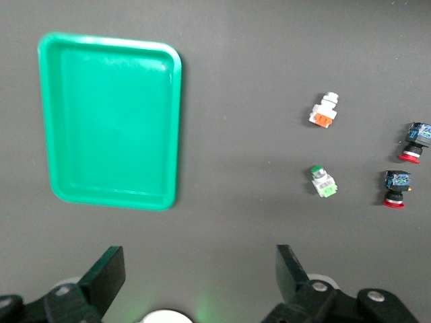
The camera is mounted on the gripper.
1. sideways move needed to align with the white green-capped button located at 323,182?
That's 0.226 m right.
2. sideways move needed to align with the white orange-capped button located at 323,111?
That's 0.211 m right.
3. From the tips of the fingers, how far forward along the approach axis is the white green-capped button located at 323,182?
That'd be 0.369 m.
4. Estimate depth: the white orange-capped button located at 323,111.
Estimated at 0.494 m.
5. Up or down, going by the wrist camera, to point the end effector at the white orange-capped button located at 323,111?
Move the hand up.
